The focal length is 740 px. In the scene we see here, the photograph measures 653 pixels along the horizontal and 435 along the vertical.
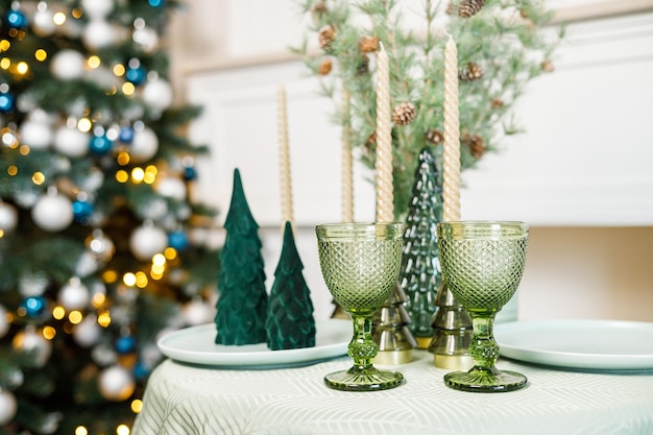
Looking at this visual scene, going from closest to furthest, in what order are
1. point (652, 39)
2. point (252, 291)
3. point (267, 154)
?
point (252, 291), point (652, 39), point (267, 154)

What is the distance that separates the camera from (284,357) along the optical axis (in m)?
0.90

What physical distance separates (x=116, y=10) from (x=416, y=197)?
5.03 ft

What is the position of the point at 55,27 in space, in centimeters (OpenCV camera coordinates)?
(-82, -57, 223)

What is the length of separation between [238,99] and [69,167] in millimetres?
624

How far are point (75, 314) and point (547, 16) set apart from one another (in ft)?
5.18

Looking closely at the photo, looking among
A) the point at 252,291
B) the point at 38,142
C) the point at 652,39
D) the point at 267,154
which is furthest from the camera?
the point at 267,154

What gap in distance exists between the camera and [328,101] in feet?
7.39

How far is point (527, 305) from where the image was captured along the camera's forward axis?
1.94m

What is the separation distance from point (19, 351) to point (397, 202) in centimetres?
124

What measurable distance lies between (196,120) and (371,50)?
1554 millimetres

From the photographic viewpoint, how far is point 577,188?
1.79m

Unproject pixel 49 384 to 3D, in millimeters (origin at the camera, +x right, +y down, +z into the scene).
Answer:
(-762, 459, 2033)

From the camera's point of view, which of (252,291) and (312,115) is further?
(312,115)

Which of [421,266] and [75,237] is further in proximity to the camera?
[75,237]

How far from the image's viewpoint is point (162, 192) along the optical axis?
7.42 ft

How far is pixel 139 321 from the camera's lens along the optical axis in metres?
2.24

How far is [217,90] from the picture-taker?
2.52 meters

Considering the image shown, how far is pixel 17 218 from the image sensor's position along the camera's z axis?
214 centimetres

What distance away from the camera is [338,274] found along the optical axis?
818 mm

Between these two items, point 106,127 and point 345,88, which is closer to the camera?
point 345,88

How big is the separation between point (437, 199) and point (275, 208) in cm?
137

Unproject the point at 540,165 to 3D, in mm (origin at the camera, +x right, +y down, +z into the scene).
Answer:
(537, -131, 1851)
